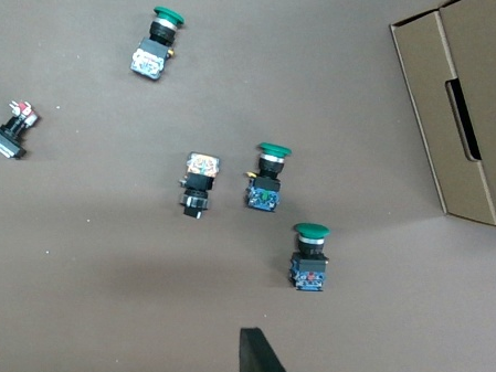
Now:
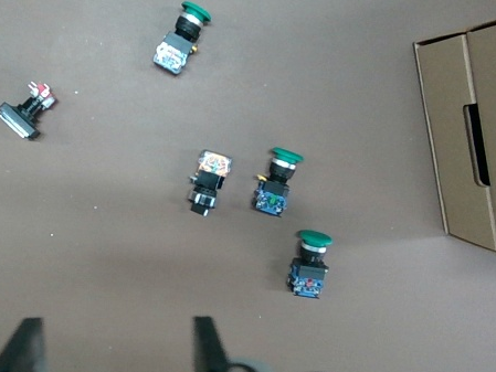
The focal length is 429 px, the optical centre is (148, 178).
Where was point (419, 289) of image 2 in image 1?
[424, 272]
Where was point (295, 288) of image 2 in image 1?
[297, 283]
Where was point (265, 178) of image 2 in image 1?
[255, 174]
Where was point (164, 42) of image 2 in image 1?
[139, 49]
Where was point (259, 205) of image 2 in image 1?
[251, 203]
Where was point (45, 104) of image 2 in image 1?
[28, 122]
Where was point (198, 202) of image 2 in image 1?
[190, 205]
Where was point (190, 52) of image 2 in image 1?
[167, 56]
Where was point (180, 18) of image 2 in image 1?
[153, 23]
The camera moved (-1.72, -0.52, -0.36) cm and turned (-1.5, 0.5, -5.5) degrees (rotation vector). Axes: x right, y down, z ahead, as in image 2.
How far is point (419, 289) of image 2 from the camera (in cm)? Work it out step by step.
In image 1: (424, 272)
Lens distortion: small
Corrected for the turn = (424, 272) rotated by (1.5, -0.5, 5.5) degrees = (407, 285)
Parallax in x = 407 − 419 = -12 px
Pixels from centre = 407 − 148 = 259 px
Depth = (focal length × move right − pixels from centre × move ahead) ÷ parallax = (429 × (-1.72) − 259 × (-0.36)) ÷ (-12) = (-737.88 − (-93.24)) ÷ (-12) = -644.64 ÷ (-12) = 53.7 cm
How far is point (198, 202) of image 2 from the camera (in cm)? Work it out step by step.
In image 1: (190, 205)
Lens distortion: small
Corrected for the turn = (190, 205) rotated by (1.5, -0.5, 5.5) degrees = (184, 197)
Parallax in x = 184 − 198 = -14 px
Pixels from centre = 184 − 148 = 36 px
Depth = (focal length × move right − pixels from centre × move ahead) ÷ parallax = (429 × (-1.72) − 36 × (-0.36)) ÷ (-14) = (-737.88 − (-12.96)) ÷ (-14) = -724.92 ÷ (-14) = 51.8 cm
